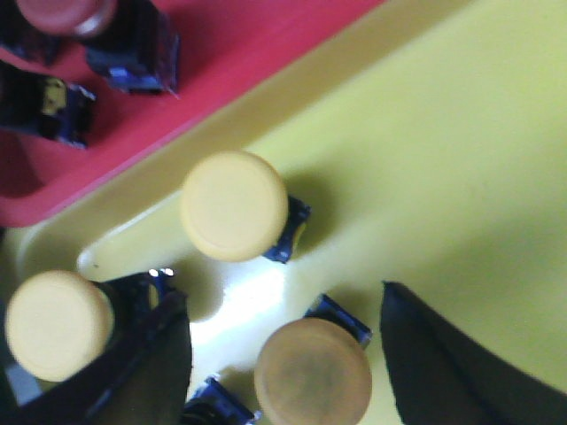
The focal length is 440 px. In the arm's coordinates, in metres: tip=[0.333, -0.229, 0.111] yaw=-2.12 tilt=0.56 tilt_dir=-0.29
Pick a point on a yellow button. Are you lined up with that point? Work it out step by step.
Yellow button: at (233, 194)
Where the gripper would land: (310, 311)
Offset right in the picture: about -0.022 m
Offset up in the picture: about 0.040 m
Picture right, in the arm's axes = (cos(yaw), sin(yaw)) = (cos(-2.12), sin(-2.12)) = (-0.522, -0.853)
Picture up, in the arm's axes = (-sin(yaw), cos(yaw)) = (0.853, -0.522)
Move = offset right * picture right + offset up * picture up = -0.022 * (-0.522, -0.853) + 0.040 * (0.853, -0.522) = (0.046, -0.002) m
Target = tip + move = (0.333, -0.229) + (0.046, -0.002) = (0.379, -0.231) m
Distance to move = sqrt(0.046^2 + (-0.002)^2) = 0.046 m
Lined up (within 0.02 m)? 0.046 >= 0.02, so no
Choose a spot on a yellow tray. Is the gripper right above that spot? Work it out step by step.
Yellow tray: at (418, 130)
Where the gripper would land: (310, 311)
Offset right in the picture: about 0.051 m
Offset up in the picture: about 0.084 m
Picture right, in the arm's axes = (cos(yaw), sin(yaw)) = (cos(-2.12), sin(-2.12)) = (-0.522, -0.853)
Picture up, in the arm's axes = (-sin(yaw), cos(yaw)) = (0.853, -0.522)
Move = offset right * picture right + offset up * picture up = 0.051 * (-0.522, -0.853) + 0.084 * (0.853, -0.522) = (0.045, -0.087) m
Target = tip + move = (0.333, -0.229) + (0.045, -0.087) = (0.378, -0.316) m
Distance to move = sqrt(0.045^2 + (-0.087)^2) = 0.098 m
Lined up (within 0.02 m)? 0.098 >= 0.02, so no
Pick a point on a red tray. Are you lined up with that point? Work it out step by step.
Red tray: at (236, 42)
Where the gripper would land: (310, 311)
Offset right in the picture: about -0.039 m
Offset up in the picture: about 0.137 m
Picture right, in the arm's axes = (cos(yaw), sin(yaw)) = (cos(-2.12), sin(-2.12)) = (-0.522, -0.853)
Picture up, in the arm's axes = (-sin(yaw), cos(yaw)) = (0.853, -0.522)
Move = offset right * picture right + offset up * picture up = -0.039 * (-0.522, -0.853) + 0.137 * (0.853, -0.522) = (0.137, -0.038) m
Target = tip + move = (0.333, -0.229) + (0.137, -0.038) = (0.470, -0.267) m
Distance to move = sqrt(0.137^2 + (-0.038)^2) = 0.142 m
Lined up (within 0.02 m)? 0.142 >= 0.02, so no
